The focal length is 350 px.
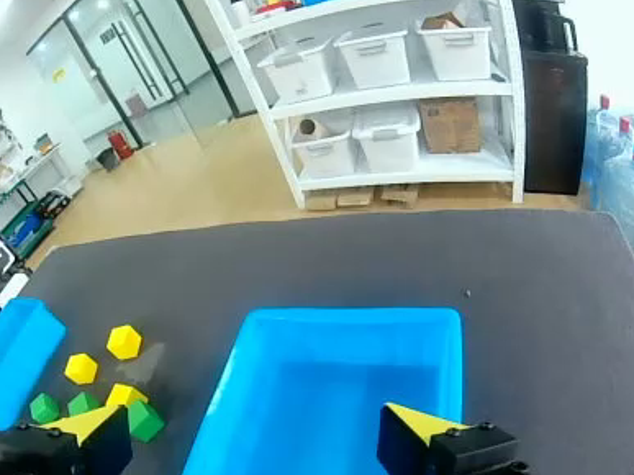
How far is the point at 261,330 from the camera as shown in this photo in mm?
279

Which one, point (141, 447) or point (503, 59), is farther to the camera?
point (503, 59)

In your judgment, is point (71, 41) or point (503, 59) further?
point (71, 41)

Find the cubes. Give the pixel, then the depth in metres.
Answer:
(125, 341), 0.365 metres

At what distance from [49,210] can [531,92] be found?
14.883 feet

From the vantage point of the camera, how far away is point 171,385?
1.087 feet

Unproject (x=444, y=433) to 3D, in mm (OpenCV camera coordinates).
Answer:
(34, 48, 74)

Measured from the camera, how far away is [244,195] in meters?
2.127

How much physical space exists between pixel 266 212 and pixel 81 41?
11.341 feet

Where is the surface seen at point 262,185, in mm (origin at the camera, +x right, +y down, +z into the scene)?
(-332, -328, 2149)

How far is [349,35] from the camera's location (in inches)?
54.67

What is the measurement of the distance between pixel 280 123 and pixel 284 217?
0.491 m

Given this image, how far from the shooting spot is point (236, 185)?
2252 mm

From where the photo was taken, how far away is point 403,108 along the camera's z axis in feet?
5.028

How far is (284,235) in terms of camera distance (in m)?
0.479

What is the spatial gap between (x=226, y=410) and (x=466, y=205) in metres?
1.529

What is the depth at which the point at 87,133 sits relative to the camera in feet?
12.595

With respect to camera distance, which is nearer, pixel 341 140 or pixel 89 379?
pixel 89 379
